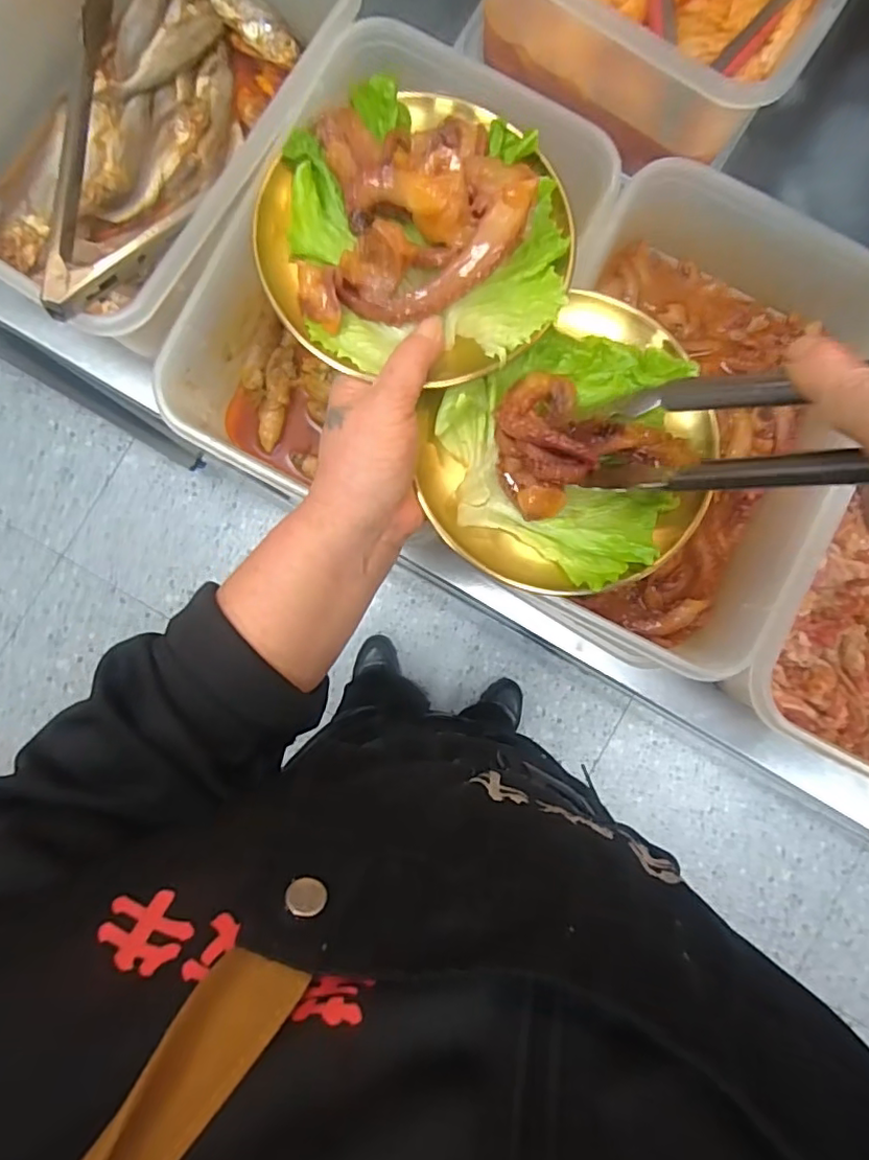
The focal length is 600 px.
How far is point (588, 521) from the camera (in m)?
0.292
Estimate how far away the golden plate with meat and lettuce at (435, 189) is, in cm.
30.8
